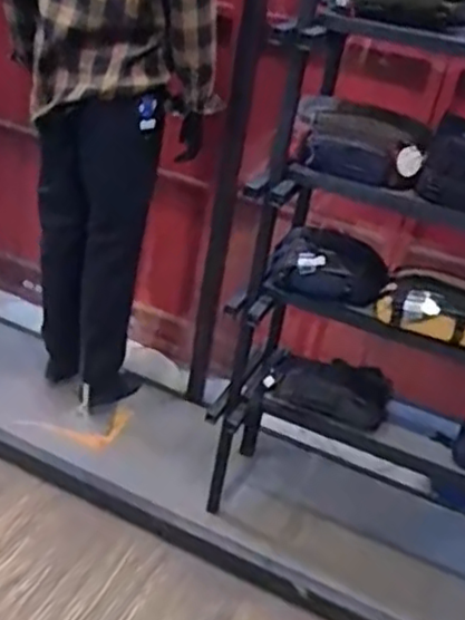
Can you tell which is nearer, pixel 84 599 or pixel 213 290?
pixel 84 599

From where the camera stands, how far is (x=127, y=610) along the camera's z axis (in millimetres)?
1808

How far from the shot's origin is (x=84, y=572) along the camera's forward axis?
1.86m

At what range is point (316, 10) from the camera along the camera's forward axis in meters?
1.42

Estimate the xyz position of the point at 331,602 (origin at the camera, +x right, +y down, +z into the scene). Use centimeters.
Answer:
(24.5, 72.8, 188.0)

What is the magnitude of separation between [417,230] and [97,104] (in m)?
1.02

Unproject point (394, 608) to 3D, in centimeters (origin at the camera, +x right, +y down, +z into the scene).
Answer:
(39.7, 73.5, 186.9)

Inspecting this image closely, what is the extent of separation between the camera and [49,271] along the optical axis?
207.6 cm

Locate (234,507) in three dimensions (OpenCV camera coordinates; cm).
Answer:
(0.4, 54.5, 206.2)

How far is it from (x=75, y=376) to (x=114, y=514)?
1.442 feet

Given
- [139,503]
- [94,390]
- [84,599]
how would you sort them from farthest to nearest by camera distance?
1. [94,390]
2. [139,503]
3. [84,599]

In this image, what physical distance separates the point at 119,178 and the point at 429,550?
1.32 meters

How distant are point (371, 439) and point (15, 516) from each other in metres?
0.95

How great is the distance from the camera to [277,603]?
6.151 feet

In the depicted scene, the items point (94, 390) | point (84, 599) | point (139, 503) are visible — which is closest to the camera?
point (84, 599)

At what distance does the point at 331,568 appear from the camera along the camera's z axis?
1.94m

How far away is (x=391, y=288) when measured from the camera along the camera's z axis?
1.62 m

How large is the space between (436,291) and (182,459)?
1.14 m

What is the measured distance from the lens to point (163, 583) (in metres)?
1.89

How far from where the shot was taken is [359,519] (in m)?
2.12

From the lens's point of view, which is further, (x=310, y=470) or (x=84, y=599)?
(x=310, y=470)

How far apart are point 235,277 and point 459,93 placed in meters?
0.82

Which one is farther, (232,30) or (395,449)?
(232,30)
